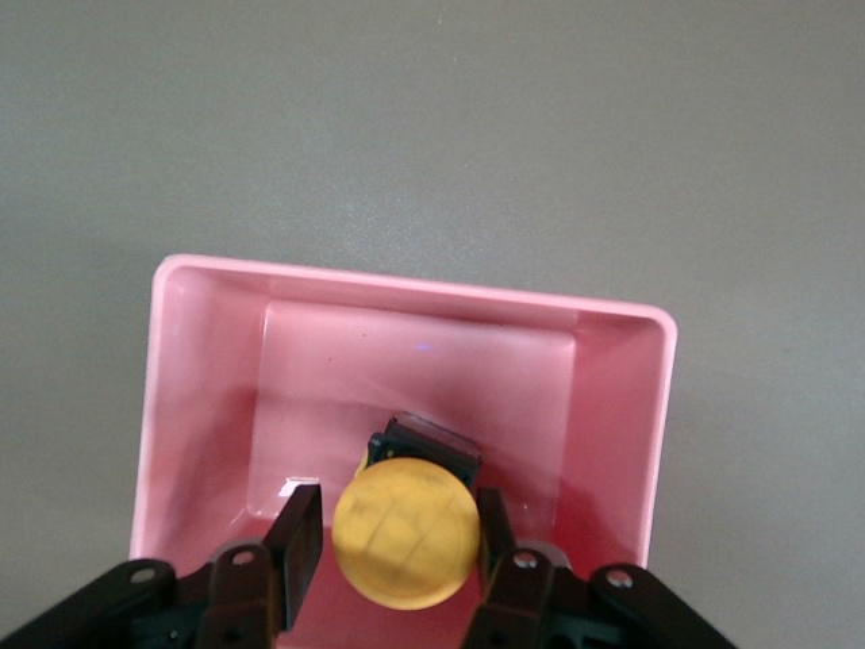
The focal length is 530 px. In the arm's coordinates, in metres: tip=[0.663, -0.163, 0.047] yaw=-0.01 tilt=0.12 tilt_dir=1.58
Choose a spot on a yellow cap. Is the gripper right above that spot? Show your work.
Yellow cap: pixel (407, 523)
Spot straight below the gripper: (401, 517)
Offset right in the picture ≈ 0.004 m
Offset up in the picture ≈ 0.011 m
Picture right, in the arm's axes = (cos(yaw), sin(yaw)) = (cos(-0.01), sin(-0.01)) = (1.000, -0.010)
Picture up, in the arm's axes = (-sin(yaw), cos(yaw)) = (0.010, 1.000)
Move = offset right × picture right + offset up × picture up = 0.004 × (1.000, -0.010) + 0.011 × (0.010, 1.000) = (0.004, 0.011) m
New position = tip + move = (0.663, -0.163) + (0.004, 0.011) = (0.667, -0.152) m
Distance to move = √(0.004² + 0.011²) = 0.012 m
Lined up (within 0.02 m)? 0.012 < 0.02, so yes
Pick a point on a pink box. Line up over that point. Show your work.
Pink box: pixel (280, 365)
Spot straight below the gripper: (401, 517)
Offset right in the picture ≈ -0.050 m
Offset up in the picture ≈ 0.045 m
Picture right, in the arm's axes = (cos(yaw), sin(yaw)) = (cos(-0.01), sin(-0.01)) = (1.000, -0.010)
Picture up, in the arm's axes = (-sin(yaw), cos(yaw)) = (0.010, 1.000)
Move = offset right × picture right + offset up × picture up = -0.050 × (1.000, -0.010) + 0.045 × (0.010, 1.000) = (-0.050, 0.045) m
New position = tip + move = (0.663, -0.163) + (-0.050, 0.045) = (0.613, -0.118) m
Distance to move = √((-0.050)² + 0.045²) = 0.067 m
Lined up to begin with (within 0.02 m)? 0.067 ≥ 0.02, so no
